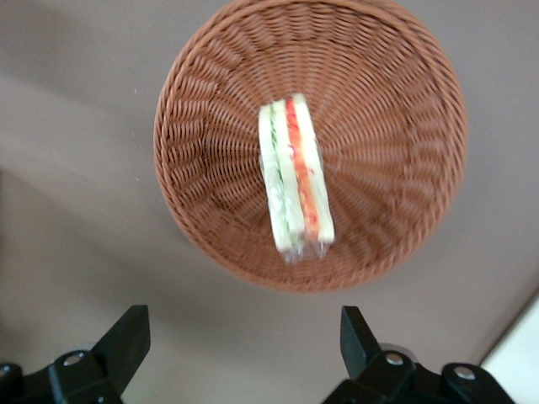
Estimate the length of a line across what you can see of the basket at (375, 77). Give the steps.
True span ≈ 29.4 cm
Edges: (154, 146), (465, 146)
Apparent span = 465 - 154 = 311 px
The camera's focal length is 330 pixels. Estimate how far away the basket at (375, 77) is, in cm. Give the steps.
Depth = focal length × true span / apparent span = 330 × 29.4 / 311 = 31.2 cm
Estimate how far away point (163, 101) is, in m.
0.307
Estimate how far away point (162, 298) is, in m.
0.435
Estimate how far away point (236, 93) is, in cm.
33.9
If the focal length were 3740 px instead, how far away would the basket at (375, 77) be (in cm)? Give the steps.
Depth = focal length × true span / apparent span = 3740 × 29.4 / 311 = 353.6 cm
